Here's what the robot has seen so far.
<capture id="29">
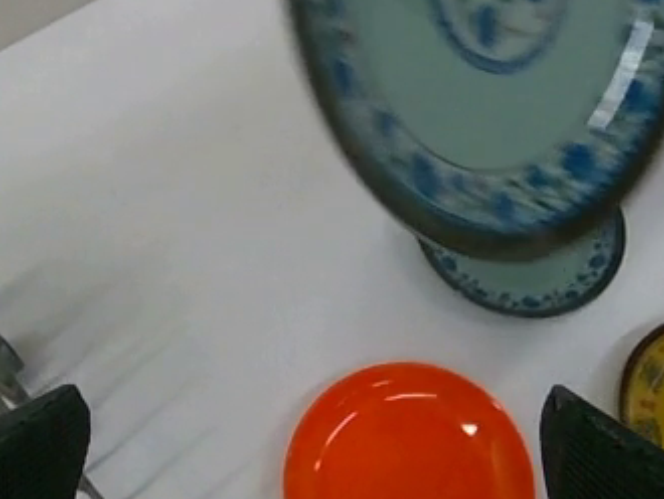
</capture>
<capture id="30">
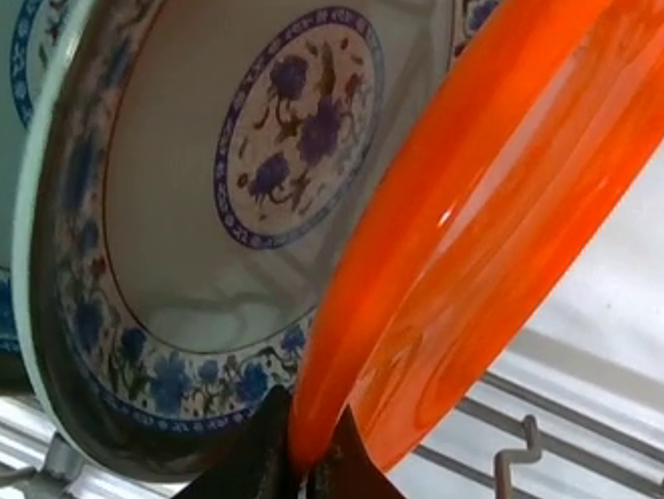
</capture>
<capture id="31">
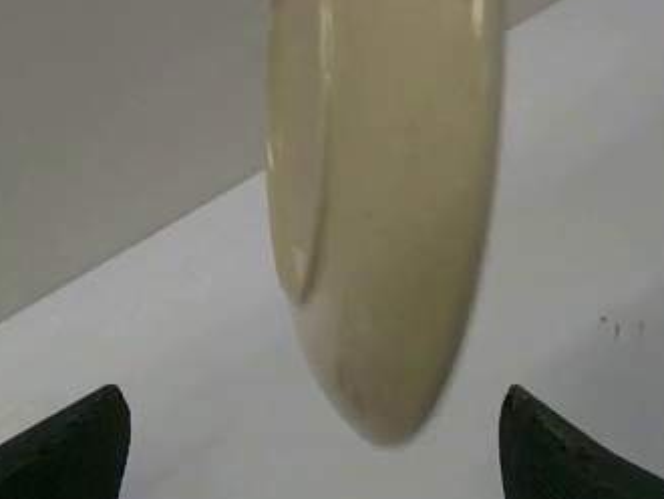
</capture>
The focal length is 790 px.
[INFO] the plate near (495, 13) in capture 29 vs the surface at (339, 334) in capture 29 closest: the plate near (495, 13) in capture 29
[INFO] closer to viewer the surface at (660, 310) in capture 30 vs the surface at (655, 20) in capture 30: the surface at (655, 20) in capture 30
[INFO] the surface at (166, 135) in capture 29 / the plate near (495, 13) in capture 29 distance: 396 millimeters
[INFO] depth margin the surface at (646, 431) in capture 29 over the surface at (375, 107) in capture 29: 304 millimeters
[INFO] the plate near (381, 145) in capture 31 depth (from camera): 120 millimeters
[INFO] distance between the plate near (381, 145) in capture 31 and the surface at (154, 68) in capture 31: 466 millimeters
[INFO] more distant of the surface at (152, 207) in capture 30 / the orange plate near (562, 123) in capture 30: the orange plate near (562, 123) in capture 30
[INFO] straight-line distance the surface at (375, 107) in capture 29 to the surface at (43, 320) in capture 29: 376 millimeters
